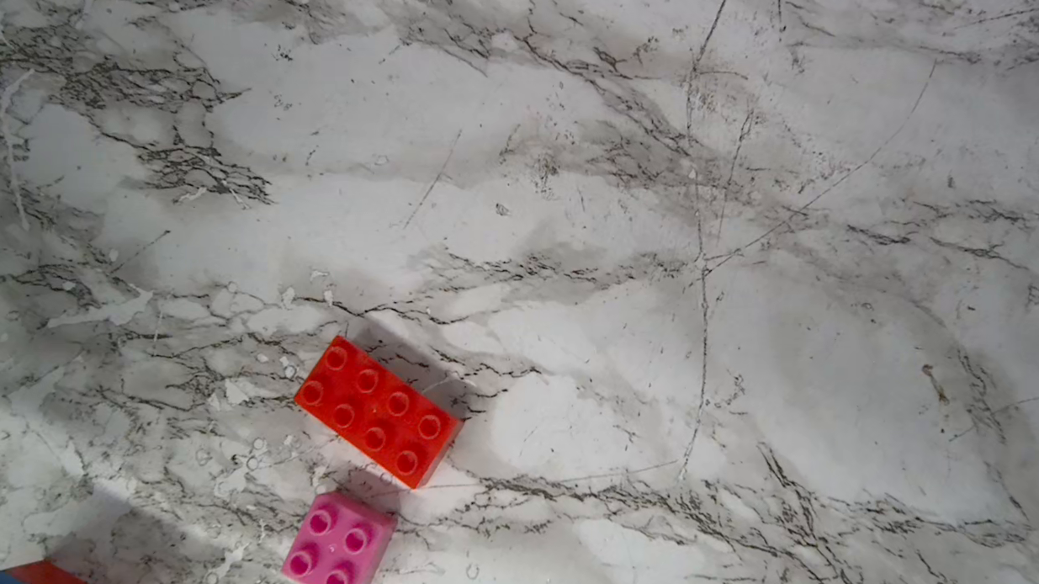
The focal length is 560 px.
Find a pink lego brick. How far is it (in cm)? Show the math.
Pixel: (341, 541)
Opposite edges: (301, 528), (377, 566)
Size in pixels = sqrt((377 - 301)^2 + (566 - 528)^2) = 85 px
Actual size: about 3.5 cm
Distance = focal length * actual size / size in pixels = 560 * 3.5 / 85 = 23.1 cm
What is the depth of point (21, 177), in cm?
27.5
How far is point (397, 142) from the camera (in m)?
0.281
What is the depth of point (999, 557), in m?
0.251
